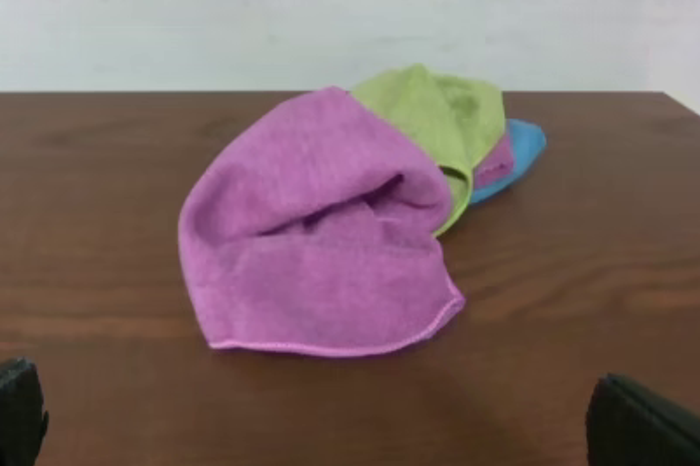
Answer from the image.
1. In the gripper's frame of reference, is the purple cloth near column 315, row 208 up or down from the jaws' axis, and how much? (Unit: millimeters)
The gripper's vertical error to the purple cloth near column 315, row 208, expressed in its own frame, is 75 mm down.
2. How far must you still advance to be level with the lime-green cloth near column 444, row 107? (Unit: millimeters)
356 mm from the fingertips.
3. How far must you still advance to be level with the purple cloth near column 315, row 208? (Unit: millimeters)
247 mm from the fingertips.
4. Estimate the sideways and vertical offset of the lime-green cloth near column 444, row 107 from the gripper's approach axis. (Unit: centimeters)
Move the gripper 9.8 cm to the right and 4.0 cm down.
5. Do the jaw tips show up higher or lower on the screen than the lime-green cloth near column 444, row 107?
The jaw tips are lower in the picture.
